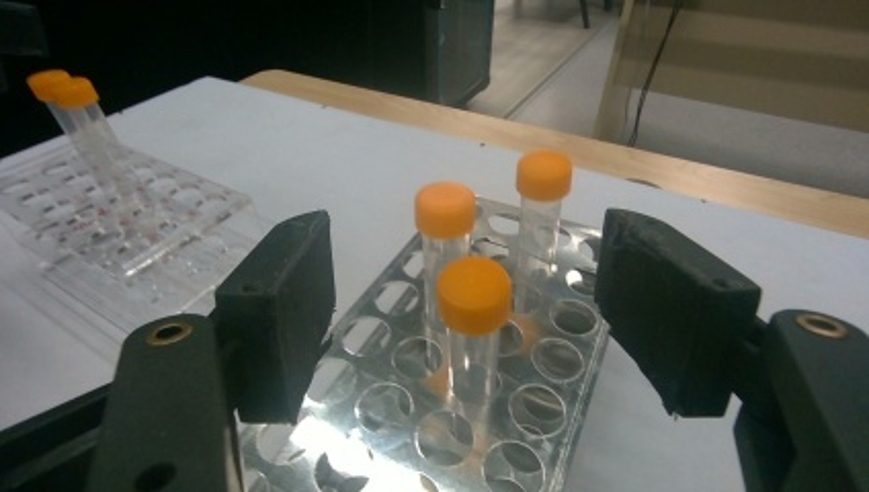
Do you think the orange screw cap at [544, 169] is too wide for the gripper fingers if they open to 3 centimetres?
No
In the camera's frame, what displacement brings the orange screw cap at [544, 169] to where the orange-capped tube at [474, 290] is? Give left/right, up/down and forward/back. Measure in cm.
3 left, 4 down, 5 back
